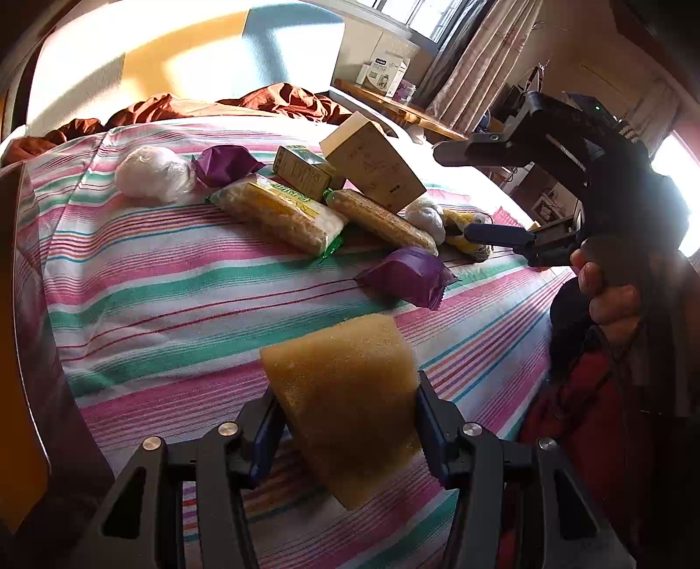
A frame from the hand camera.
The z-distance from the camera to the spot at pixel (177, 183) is 6 inches.
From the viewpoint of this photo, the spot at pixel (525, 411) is 7 inches away.
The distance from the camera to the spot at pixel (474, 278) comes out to 10 inches.
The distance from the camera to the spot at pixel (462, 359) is 7 inches.
